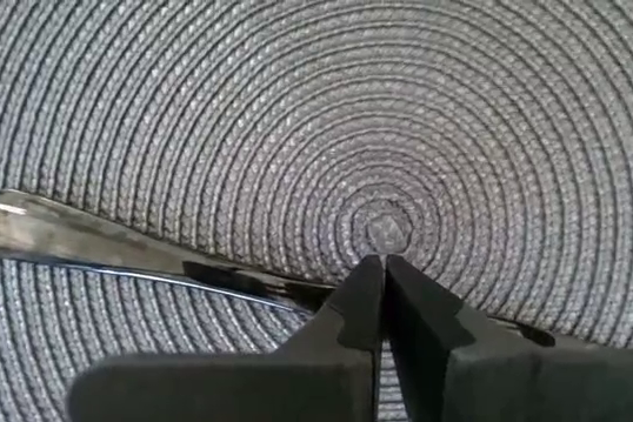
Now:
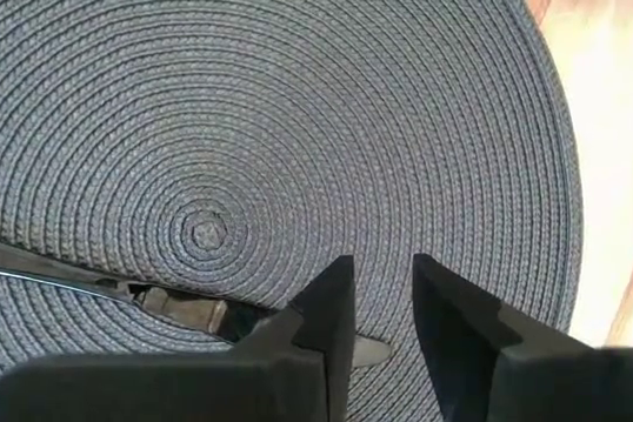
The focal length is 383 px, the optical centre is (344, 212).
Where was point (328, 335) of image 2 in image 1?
on the gripper
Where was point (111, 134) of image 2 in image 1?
[244, 113]
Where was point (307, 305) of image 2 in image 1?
on the gripper
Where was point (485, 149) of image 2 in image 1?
out of view
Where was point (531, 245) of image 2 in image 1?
out of view
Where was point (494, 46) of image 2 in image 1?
out of view
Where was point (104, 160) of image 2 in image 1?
[240, 149]
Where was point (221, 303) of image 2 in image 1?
hidden
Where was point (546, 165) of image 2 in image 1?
out of view
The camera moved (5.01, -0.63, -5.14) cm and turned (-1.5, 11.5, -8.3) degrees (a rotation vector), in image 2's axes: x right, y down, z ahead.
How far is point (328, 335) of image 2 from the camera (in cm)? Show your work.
Same point in image 1: it moves with the camera, so can't triangulate
Depth by eye ≈ 6.3 cm
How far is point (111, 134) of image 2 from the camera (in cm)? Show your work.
Same point in image 1: (244, 113)
Lens distortion: small
With the camera's turn undone = (244, 113) rotated by (1.5, -11.5, 8.3) degrees = (173, 74)
Shift in x = 173 - 111 = 62 px
Pixels from centre = 173 - 344 = -171 px
Depth = (focal length × move right - pixels from centre × move ahead) / shift = (383 × 5.01 - (-171) × (-5.14)) / 62 = (1918.83 - 878.94) / 62 = 1039.89 / 62 = 16.8 cm
